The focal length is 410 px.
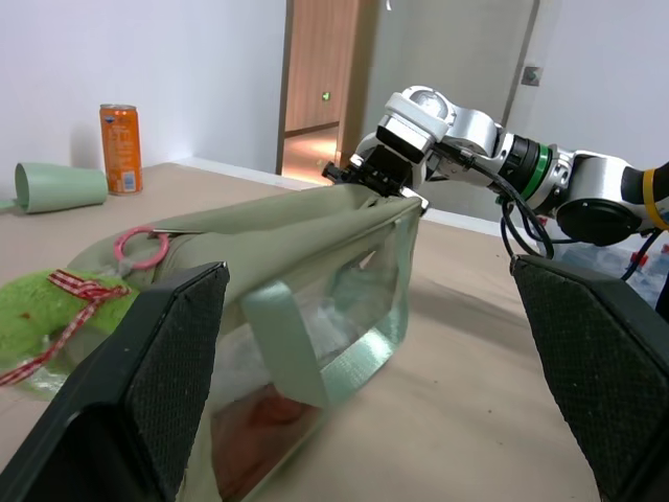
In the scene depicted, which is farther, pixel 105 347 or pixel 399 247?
pixel 399 247

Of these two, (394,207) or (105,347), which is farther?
(394,207)

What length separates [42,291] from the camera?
6.62 inches

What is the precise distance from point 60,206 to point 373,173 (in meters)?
0.492

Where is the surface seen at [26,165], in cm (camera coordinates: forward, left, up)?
(56.5, 43.2, 12.0)

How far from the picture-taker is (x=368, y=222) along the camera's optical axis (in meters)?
0.262

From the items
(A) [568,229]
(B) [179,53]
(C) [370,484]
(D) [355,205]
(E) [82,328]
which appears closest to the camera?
(E) [82,328]

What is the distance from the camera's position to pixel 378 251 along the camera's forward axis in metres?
0.287

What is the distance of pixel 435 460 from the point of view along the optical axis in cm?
27.3

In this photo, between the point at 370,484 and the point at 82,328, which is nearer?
the point at 82,328

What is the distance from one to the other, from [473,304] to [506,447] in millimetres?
207

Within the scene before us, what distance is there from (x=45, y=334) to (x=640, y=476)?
0.638ft

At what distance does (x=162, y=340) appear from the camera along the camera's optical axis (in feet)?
0.220

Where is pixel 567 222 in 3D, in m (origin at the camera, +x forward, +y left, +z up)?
(0.394, -0.222, 0.029)

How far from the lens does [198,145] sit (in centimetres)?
98.9

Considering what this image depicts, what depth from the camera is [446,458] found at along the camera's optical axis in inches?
10.86

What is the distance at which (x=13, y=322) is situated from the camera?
0.162 m

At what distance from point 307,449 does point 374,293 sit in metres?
0.113

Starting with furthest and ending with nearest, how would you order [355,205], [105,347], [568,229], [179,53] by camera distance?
[179,53]
[568,229]
[355,205]
[105,347]

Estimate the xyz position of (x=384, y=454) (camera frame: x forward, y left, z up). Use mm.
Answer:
(272, -32, -135)

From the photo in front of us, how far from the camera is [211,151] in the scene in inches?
40.96

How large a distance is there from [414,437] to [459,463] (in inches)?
1.31
